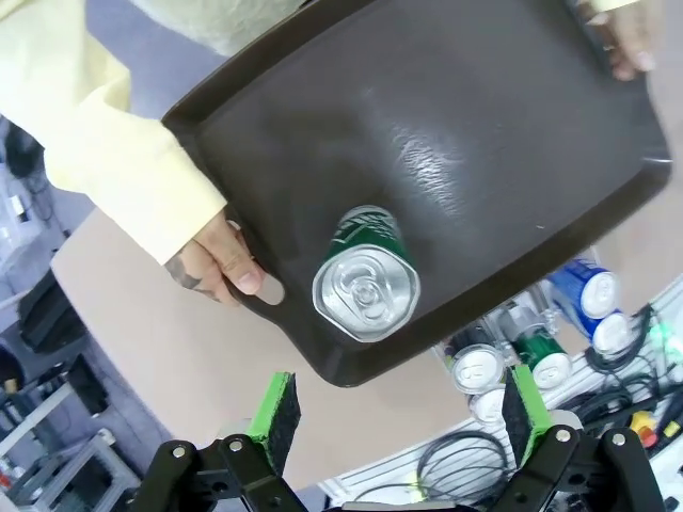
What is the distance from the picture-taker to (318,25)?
10.79 inches

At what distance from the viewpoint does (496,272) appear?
339 mm

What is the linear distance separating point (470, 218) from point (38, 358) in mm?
1865

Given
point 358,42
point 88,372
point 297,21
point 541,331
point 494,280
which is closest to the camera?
point 297,21

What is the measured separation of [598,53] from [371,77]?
0.221 meters

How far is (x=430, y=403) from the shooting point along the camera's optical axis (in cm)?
54.6

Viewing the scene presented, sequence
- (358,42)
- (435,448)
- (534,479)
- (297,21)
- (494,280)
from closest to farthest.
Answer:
(534,479)
(297,21)
(358,42)
(494,280)
(435,448)

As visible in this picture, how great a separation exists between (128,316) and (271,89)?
442mm

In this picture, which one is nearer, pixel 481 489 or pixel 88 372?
pixel 481 489

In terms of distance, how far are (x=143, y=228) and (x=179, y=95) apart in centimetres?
121.3

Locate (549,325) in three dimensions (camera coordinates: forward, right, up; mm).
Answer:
(455, 277, -89)

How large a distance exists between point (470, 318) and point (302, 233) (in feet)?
0.546

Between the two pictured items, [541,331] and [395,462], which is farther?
[395,462]

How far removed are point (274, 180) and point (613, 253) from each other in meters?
0.472

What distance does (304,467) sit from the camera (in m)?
0.603

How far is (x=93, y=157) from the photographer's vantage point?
0.252 metres

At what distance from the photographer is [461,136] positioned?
0.307m

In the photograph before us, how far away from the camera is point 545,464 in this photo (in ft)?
0.252

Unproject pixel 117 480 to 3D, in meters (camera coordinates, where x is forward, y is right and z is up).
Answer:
(1.654, -1.242, -1.244)

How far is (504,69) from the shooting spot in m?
0.287

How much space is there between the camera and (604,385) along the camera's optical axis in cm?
66.8

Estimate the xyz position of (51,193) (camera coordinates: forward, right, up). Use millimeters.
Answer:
(1464, -1372, 309)

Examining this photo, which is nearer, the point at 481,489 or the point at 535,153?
the point at 535,153
